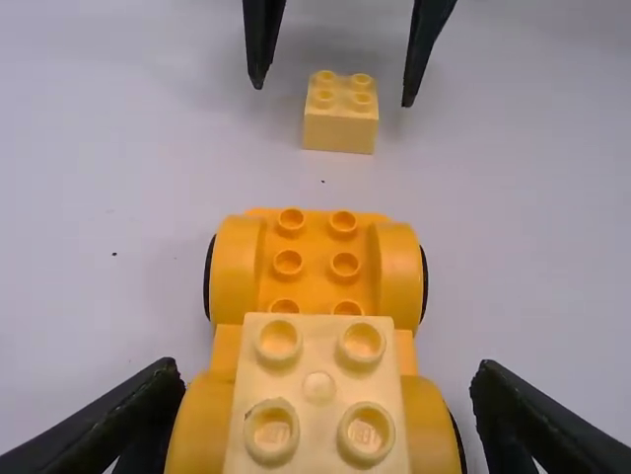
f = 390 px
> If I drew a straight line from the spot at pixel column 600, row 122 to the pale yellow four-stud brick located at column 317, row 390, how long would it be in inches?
About 9.1 inches.
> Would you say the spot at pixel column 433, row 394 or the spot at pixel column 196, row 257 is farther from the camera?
The spot at pixel column 196, row 257.
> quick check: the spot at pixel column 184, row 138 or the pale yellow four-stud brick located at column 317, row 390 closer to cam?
The pale yellow four-stud brick located at column 317, row 390.
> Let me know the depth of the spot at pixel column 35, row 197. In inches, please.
About 5.9 inches.
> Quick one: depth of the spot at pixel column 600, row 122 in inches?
About 8.4 inches.
